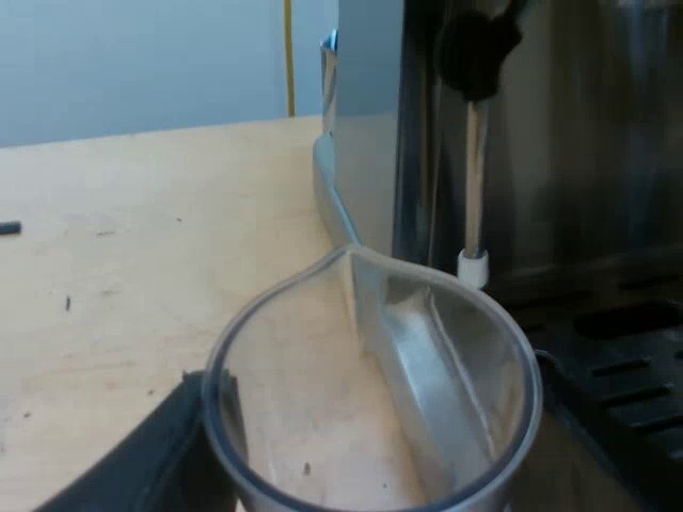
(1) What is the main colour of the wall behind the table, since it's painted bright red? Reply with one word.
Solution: Blue
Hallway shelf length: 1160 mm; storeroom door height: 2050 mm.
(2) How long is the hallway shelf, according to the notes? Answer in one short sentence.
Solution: The hallway shelf is 1160 mm long.
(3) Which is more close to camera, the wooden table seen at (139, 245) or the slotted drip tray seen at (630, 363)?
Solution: the slotted drip tray
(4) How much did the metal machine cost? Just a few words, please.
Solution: Can't tell from the photo.
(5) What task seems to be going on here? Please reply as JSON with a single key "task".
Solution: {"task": "holding a clear cup near a metal machine, possibly to use it with the machine"}
